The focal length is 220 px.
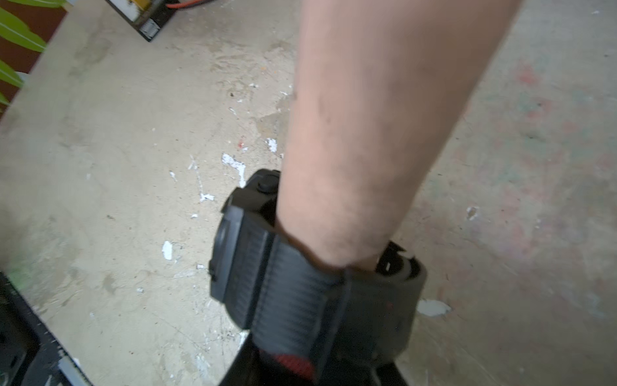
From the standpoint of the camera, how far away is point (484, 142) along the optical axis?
0.158 meters

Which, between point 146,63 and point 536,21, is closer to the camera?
point 536,21

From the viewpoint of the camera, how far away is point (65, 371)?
213mm

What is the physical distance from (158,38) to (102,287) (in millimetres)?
298

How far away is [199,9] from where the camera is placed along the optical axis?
292 mm

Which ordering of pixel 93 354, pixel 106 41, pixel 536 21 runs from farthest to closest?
pixel 106 41, pixel 93 354, pixel 536 21

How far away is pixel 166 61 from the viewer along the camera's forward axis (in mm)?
285

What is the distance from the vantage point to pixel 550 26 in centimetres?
16.5

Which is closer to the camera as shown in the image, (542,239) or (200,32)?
(542,239)

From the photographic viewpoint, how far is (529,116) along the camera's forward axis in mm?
154

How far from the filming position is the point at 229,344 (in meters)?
0.175

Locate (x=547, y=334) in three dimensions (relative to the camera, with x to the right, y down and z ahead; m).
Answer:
(0.137, 0.075, 0.126)

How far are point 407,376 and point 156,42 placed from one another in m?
0.435

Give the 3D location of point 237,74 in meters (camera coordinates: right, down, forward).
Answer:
(-0.078, -0.121, 0.243)

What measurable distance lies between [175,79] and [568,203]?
0.377 m

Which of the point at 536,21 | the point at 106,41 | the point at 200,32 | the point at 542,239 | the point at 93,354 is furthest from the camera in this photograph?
the point at 106,41

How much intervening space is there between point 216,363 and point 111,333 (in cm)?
12.0

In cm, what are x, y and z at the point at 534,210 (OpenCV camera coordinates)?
(14.5, 1.0, 14.1)

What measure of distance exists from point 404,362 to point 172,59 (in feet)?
1.240

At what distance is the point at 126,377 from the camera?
0.194 meters

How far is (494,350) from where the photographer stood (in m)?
0.131

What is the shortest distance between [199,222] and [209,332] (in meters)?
0.089
